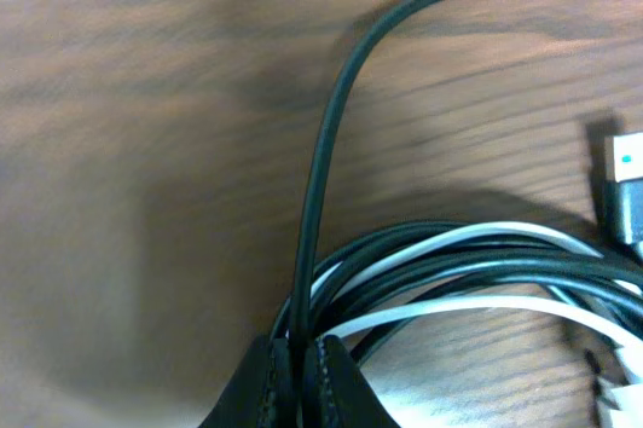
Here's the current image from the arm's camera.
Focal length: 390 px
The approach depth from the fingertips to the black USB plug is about 26 millimeters.
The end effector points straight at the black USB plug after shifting 93 millimeters right and 31 millimeters up.
